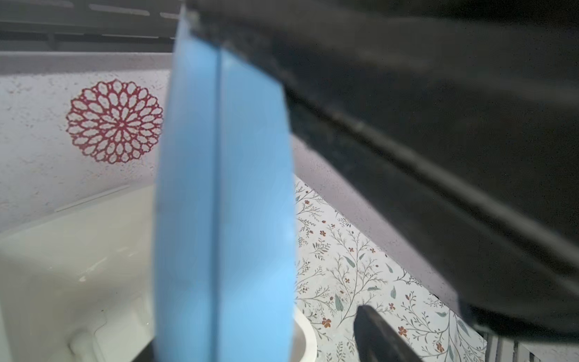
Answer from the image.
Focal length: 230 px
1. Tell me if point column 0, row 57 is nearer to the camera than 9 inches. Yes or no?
No.
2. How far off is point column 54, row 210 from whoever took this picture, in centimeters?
I'd say 44.9 centimeters.
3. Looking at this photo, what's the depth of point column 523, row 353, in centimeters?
52.6 centimeters from the camera.
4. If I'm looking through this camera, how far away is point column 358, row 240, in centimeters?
63.3 centimeters or so.
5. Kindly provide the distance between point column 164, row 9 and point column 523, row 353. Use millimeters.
Roughly 931 millimeters.
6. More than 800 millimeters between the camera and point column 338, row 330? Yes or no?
No.
